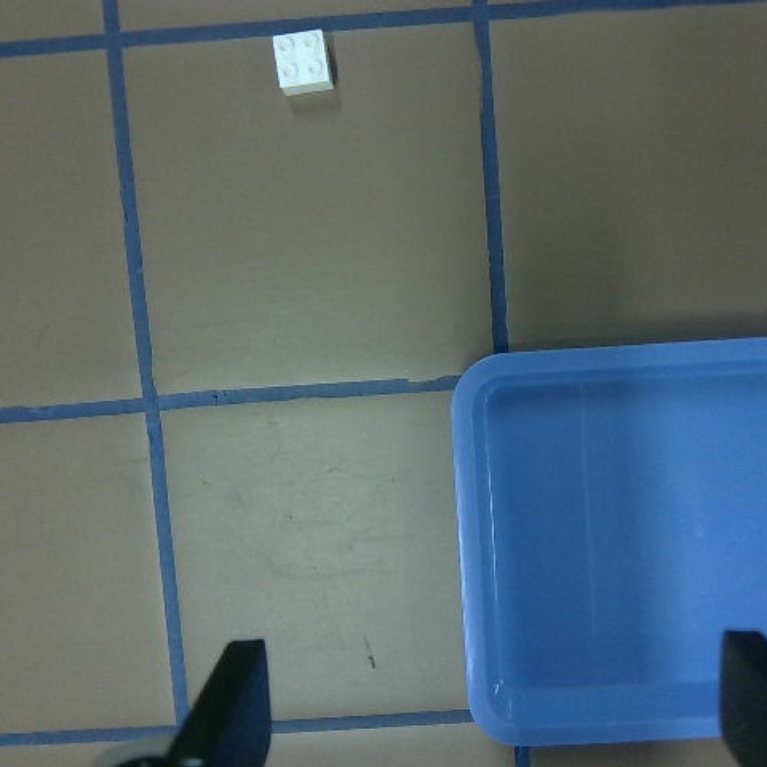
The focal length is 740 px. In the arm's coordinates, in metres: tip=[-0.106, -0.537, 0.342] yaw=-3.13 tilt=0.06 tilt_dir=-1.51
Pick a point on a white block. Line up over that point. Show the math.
White block: pixel (301, 55)
Going straight down, the gripper lands at: (456, 449)
Gap right in the image ~ -0.092 m
Gap up in the image ~ 0.250 m
Image right, in the arm's axes = (cos(yaw), sin(yaw)) = (cos(-3.13), sin(-3.13)) = (-1.000, -0.012)
Image up, in the arm's axes = (-sin(yaw), cos(yaw)) = (0.012, -1.000)
Move = gap right * image right + gap up * image up = -0.092 * (-1.000, -0.012) + 0.250 * (0.012, -1.000) = (0.095, -0.249) m
New position = tip + move = (-0.106, -0.537) + (0.095, -0.249) = (-0.011, -0.786) m
Length of the move = sqrt(0.095**2 + (-0.249)**2) = 0.267 m
Already lined up (within 0.02 m)? 0.267 >= 0.02, so no
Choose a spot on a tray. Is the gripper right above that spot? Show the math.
Tray: pixel (662, 496)
Going straight down, the gripper lands at: (456, 449)
Gap right in the image ~ 0.141 m
Gap up in the image ~ -0.039 m
Image right, in the arm's axes = (cos(yaw), sin(yaw)) = (cos(-3.13), sin(-3.13)) = (-1.000, -0.012)
Image up, in the arm's axes = (-sin(yaw), cos(yaw)) = (0.012, -1.000)
Move = gap right * image right + gap up * image up = 0.141 * (-1.000, -0.012) + (-0.039) * (0.012, -1.000) = (-0.141, 0.037) m
New position = tip + move = (-0.106, -0.537) + (-0.141, 0.037) = (-0.247, -0.500) m
Length of the move = sqrt((-0.141)**2 + 0.037**2) = 0.146 m
Lined up (within 0.02 m)? 0.146 >= 0.02, so no
